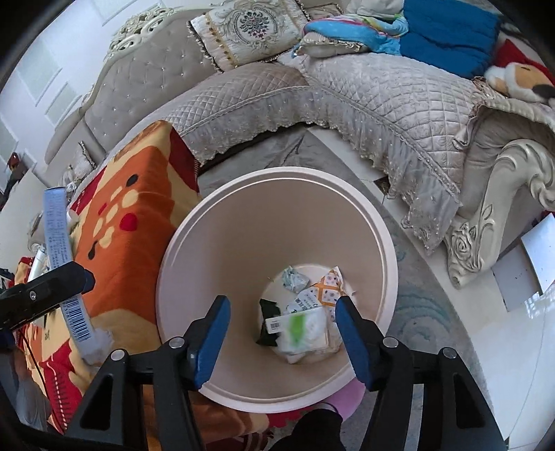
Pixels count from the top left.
For the log: distance between the orange blanket near (132, 222) and the round bin near (278, 295)?
[1] 11.1 cm
[2] 18.5 cm
[3] 30.9 cm
Answer: [3] 30.9 cm
Guess how far the orange blanket near (132, 222) is from the lens.
[1] 32.8 cm
[2] 21.0 cm
Answer: [2] 21.0 cm
So how far away from us is the round bin near (278, 295) in this picture?
[1] 25.4 cm
[2] 43.2 cm
Answer: [2] 43.2 cm
Distance, the point at (278, 110) to the point at (423, 124)?
[1] 172.3 cm
[2] 75.4 cm
[3] 113.9 cm
[4] 260.4 cm
Answer: [2] 75.4 cm
Can you tell me whether the point at (225, 132) or the point at (423, 124) is closer to the camera?
[1] the point at (423, 124)
[2] the point at (225, 132)
Answer: [1] the point at (423, 124)
